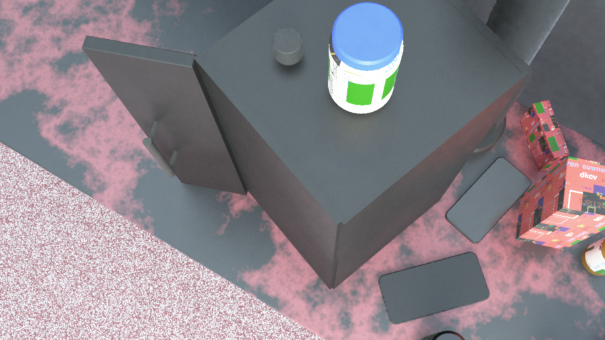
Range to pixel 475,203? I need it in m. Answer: 1.030 metres
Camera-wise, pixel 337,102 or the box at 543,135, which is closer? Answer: Pixel 337,102
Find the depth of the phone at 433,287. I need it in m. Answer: 0.992 metres
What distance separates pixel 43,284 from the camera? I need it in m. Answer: 1.724 metres
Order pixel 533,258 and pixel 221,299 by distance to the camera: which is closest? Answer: Pixel 533,258
